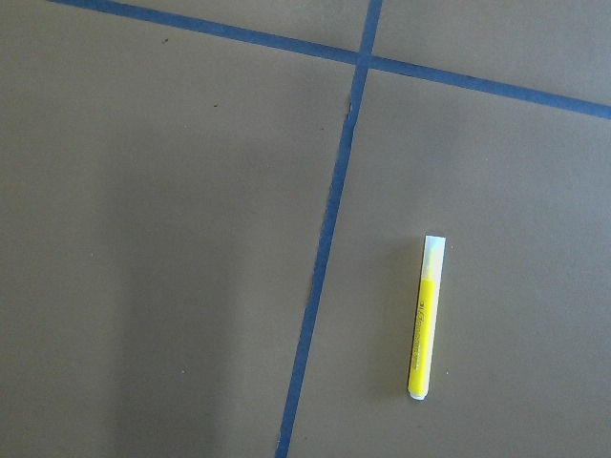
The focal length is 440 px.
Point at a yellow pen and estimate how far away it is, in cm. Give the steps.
Location: (433, 243)
Opposite edges: (416, 399), (435, 237)
Apparent size = sqrt((435 - 416)^2 + (399 - 237)^2) = 163 px
Real size: about 13.3 cm
Distance = focal length * real size / apparent size = 440 * 13.3 / 163 = 35.9 cm
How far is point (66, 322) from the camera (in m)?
0.36
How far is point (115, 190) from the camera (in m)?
0.36
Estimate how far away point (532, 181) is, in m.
0.36
